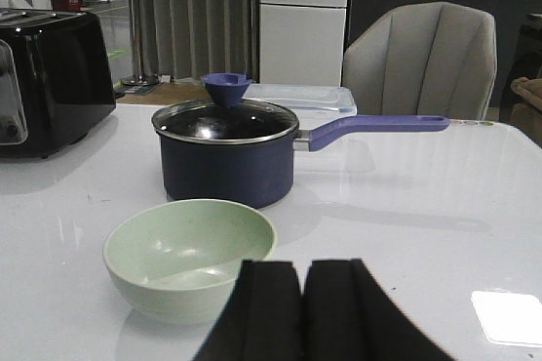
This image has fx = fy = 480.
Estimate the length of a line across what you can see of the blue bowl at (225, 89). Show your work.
Real size ≈ 4.2 cm
Edges: (226, 73), (226, 106)
Size in the image = 106 - 73 = 33 px
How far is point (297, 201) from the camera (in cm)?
59.4
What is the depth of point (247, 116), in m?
0.61
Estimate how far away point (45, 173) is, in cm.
63.5
